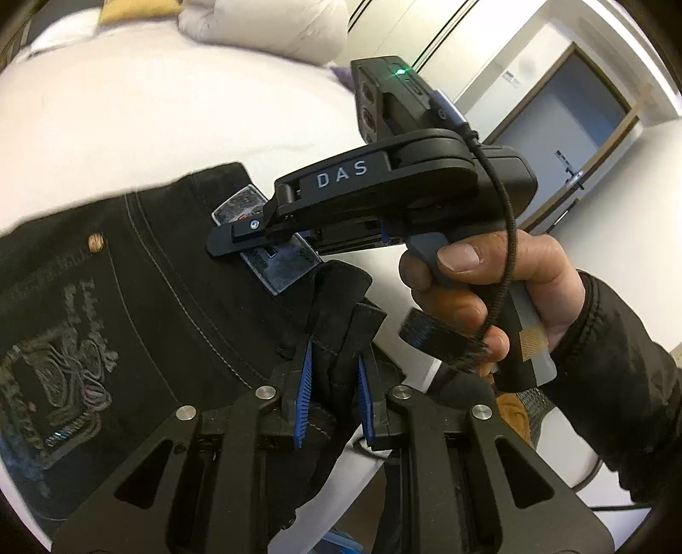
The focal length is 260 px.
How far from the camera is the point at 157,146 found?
282 mm

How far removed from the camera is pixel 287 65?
2.617 ft

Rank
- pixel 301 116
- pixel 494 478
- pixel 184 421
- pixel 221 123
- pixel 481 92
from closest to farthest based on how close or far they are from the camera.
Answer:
pixel 494 478 < pixel 184 421 < pixel 221 123 < pixel 301 116 < pixel 481 92

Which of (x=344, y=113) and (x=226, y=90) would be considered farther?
(x=344, y=113)

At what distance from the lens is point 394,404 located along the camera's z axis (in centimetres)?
7.9

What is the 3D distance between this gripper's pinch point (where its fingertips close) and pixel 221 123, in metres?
0.453

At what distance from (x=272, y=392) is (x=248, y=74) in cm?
84.8

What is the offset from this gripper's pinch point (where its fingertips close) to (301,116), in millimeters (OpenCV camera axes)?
(-90, -415, 406)

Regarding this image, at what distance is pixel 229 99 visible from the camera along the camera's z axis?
44.3 cm

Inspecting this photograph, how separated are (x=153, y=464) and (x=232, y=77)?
2.645 ft

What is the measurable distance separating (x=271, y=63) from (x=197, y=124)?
2.237 feet

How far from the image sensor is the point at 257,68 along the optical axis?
0.639m

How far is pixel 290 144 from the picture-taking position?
43.7 cm

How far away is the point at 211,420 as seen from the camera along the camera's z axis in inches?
2.76

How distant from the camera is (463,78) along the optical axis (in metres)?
1.978

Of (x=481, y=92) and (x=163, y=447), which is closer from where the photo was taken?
(x=163, y=447)

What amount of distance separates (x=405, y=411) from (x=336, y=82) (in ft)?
4.078

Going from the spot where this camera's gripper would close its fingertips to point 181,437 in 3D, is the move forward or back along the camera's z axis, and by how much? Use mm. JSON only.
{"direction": "back", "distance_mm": 73}

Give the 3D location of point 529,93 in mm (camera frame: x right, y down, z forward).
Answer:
(2270, -2216, 1946)

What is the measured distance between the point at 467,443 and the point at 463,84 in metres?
3.166

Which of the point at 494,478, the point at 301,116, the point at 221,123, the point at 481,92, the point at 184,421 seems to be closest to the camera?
the point at 494,478

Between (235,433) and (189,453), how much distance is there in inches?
0.62

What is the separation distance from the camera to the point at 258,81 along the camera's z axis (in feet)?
1.879

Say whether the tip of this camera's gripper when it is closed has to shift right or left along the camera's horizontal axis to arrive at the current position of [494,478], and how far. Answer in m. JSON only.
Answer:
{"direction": "right", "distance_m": 0.038}

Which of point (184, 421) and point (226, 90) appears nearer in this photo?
point (184, 421)

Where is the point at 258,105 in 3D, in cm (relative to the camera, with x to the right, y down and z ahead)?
(-18.4, -38.7, 48.0)

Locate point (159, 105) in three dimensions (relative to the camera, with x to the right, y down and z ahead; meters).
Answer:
(-0.342, -0.326, 0.330)
